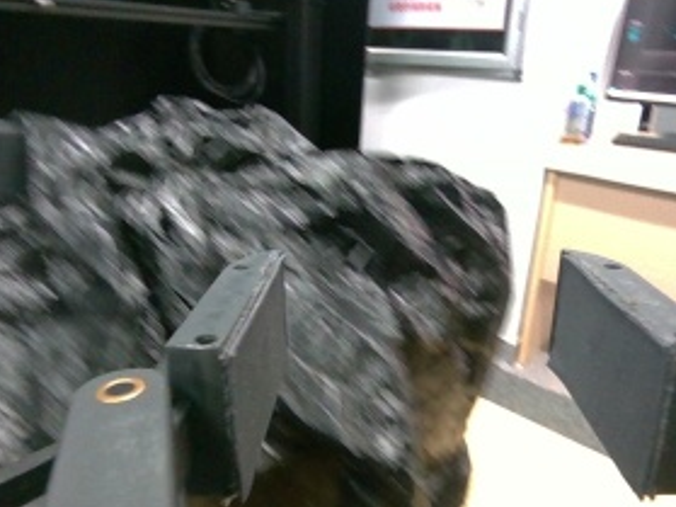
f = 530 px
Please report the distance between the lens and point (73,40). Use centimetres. approximately 129.8 cm
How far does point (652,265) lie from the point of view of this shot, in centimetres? approximately 136.6 cm
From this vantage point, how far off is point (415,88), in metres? approximately 1.721 m
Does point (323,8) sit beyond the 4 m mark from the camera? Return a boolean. false
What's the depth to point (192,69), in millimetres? approximately 1540 mm
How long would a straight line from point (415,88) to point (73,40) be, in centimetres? approximately 98.2 cm
